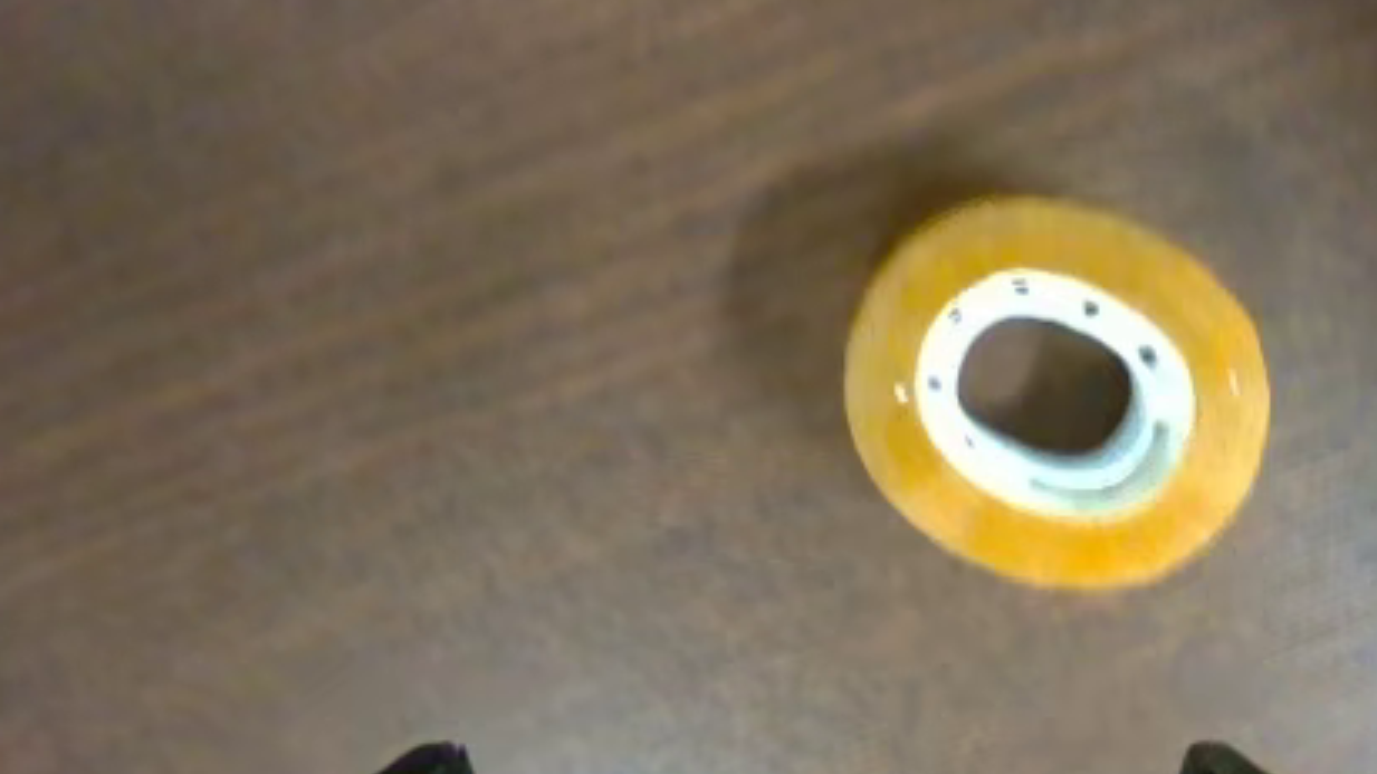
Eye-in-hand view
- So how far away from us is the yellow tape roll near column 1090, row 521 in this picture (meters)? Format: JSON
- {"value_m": 0.151}
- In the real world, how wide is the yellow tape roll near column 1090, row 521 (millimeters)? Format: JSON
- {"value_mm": 58}
